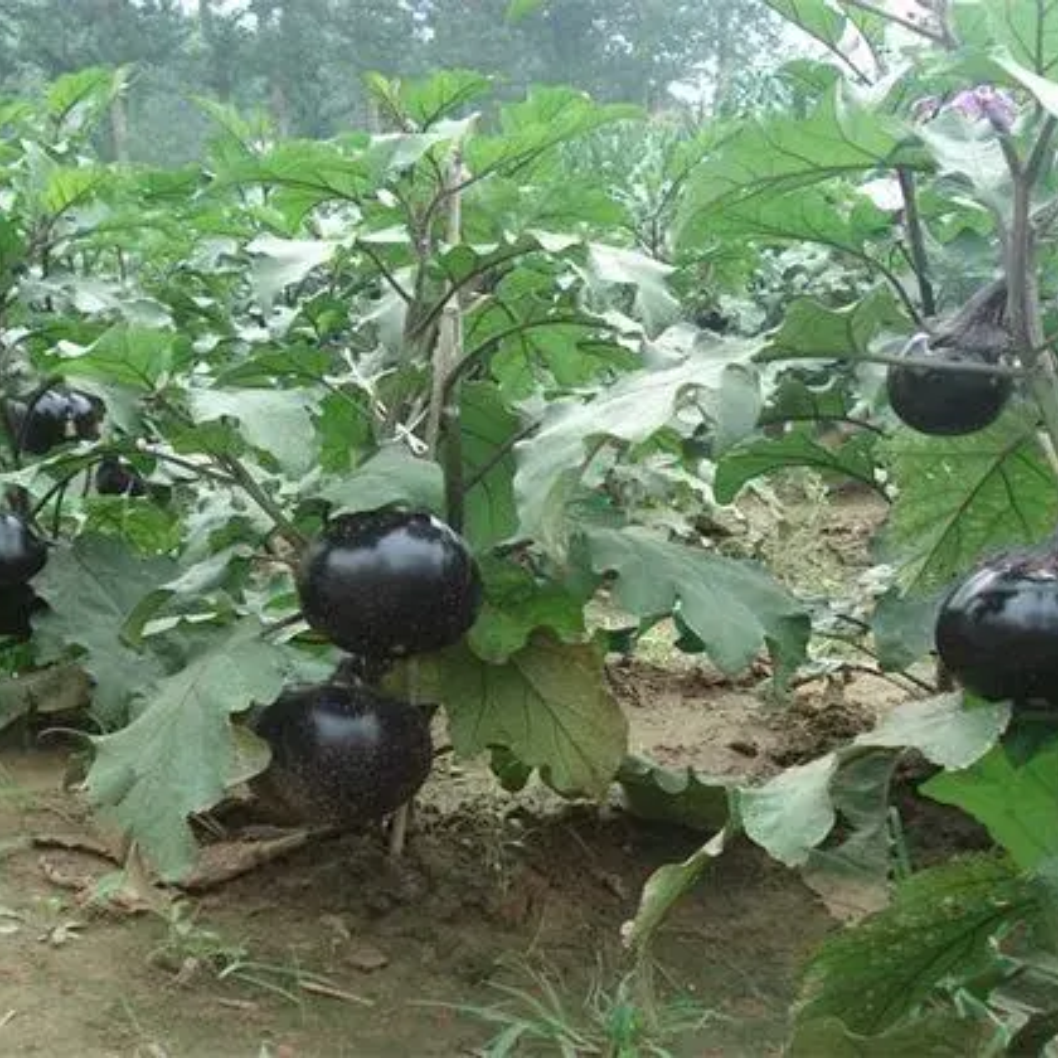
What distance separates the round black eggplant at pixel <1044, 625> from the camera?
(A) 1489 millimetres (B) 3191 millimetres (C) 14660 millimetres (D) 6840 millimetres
(A)
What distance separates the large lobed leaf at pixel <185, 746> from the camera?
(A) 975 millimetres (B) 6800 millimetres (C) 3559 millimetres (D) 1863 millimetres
(D)
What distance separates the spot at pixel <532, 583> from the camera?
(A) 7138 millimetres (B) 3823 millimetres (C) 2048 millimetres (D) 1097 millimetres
(C)
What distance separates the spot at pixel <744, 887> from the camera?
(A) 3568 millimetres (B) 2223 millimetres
(B)
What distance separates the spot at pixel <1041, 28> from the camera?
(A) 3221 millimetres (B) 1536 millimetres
(B)
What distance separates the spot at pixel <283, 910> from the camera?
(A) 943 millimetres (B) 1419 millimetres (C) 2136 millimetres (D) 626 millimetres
(C)
